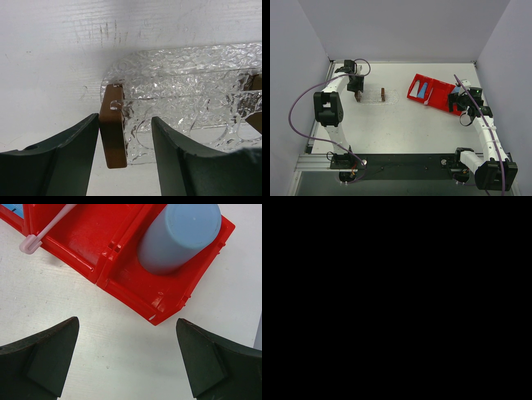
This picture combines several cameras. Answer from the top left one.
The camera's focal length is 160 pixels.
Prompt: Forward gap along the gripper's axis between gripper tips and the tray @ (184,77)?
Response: 6.7 centimeters.

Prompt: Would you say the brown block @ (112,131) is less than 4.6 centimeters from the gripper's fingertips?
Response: yes

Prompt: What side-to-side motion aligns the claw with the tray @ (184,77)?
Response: I'd say 7.1 centimeters to the right.

